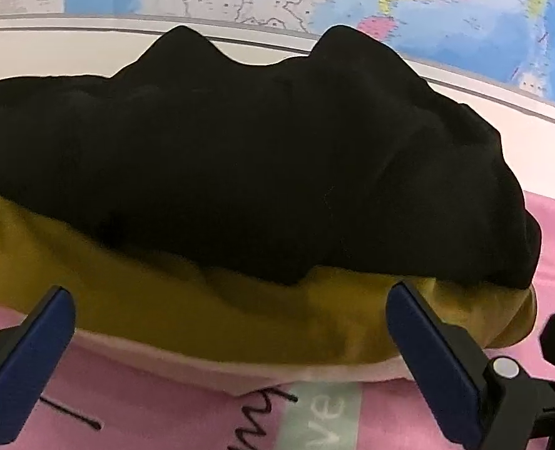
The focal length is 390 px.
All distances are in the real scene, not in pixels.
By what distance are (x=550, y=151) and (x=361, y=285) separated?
362 mm

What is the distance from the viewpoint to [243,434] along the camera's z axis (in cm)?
21.0

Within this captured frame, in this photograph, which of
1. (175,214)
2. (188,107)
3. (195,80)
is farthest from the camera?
(195,80)

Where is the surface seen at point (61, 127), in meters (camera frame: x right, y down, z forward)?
(-0.131, -0.057, 0.200)

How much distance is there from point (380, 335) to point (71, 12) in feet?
1.456

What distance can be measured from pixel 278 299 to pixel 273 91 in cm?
12.5

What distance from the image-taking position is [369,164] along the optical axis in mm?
189

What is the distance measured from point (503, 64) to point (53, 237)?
1.394 feet

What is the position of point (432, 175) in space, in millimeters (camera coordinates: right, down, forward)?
(85, -24, 195)

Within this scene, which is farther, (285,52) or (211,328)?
(285,52)

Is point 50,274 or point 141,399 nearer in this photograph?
point 50,274

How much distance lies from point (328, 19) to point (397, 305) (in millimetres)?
303

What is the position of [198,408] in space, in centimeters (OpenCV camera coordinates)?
(-4.6, 11.8, 21.9)

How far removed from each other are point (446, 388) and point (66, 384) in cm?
22.3

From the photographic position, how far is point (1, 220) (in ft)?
0.612

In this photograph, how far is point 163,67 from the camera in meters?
0.283

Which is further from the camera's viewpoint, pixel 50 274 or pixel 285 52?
pixel 285 52

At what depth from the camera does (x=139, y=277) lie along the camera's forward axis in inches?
7.00

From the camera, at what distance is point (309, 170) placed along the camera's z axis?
0.188 metres

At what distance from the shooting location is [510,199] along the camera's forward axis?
202mm

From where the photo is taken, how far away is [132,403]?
0.691 ft

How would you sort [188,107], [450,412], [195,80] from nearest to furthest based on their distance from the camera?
[450,412] → [188,107] → [195,80]

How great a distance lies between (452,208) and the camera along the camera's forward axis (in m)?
0.194
